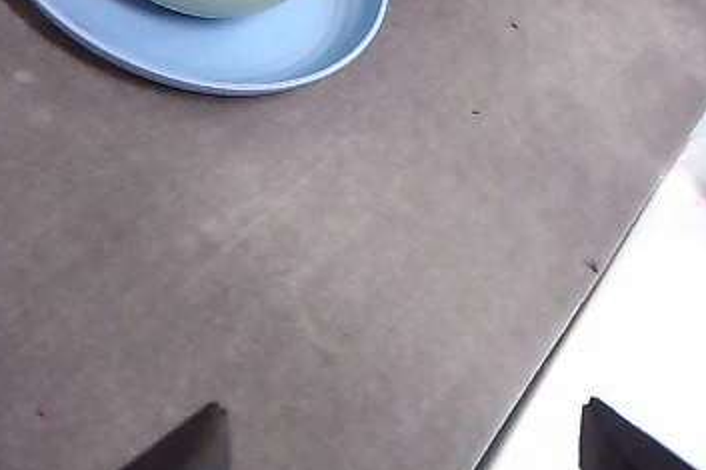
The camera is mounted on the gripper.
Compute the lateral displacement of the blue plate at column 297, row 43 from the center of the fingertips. 58 millimeters left
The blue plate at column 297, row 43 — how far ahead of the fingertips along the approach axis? 363 millimeters
